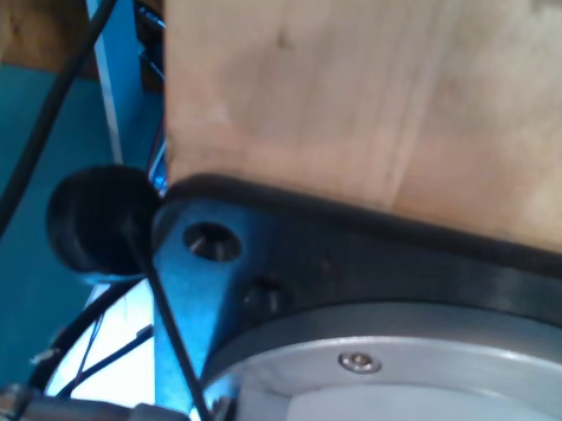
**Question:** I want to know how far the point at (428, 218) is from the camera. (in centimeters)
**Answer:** 12.9 centimetres

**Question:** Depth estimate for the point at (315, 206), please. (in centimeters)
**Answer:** 13.0 centimetres

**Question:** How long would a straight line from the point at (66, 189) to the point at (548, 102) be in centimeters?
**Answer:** 8.9 centimetres

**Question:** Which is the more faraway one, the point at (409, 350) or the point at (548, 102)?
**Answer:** the point at (409, 350)

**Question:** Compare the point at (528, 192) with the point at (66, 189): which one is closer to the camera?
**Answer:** the point at (528, 192)

